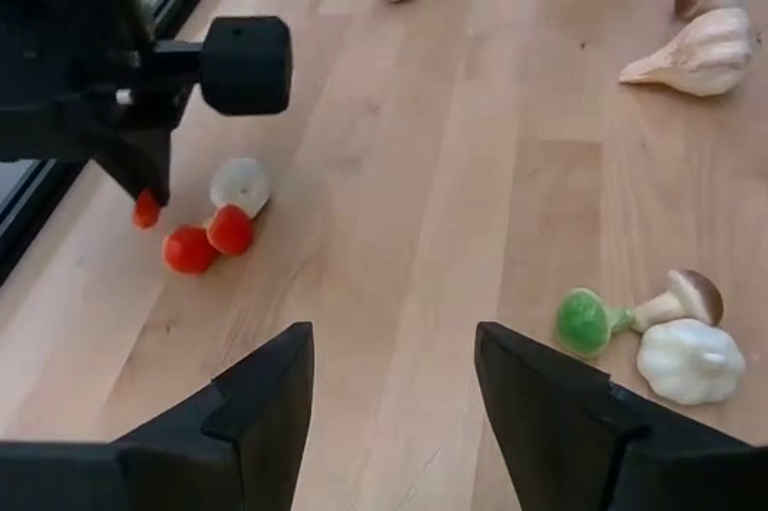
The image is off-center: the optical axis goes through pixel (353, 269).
In inches, what are the coordinates of the white garlic bulb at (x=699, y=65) in a camera-aligned frame (x forward, y left, z up) whose origin is the gripper's fingertip point?
Answer: (6.3, -7.4, 5.4)
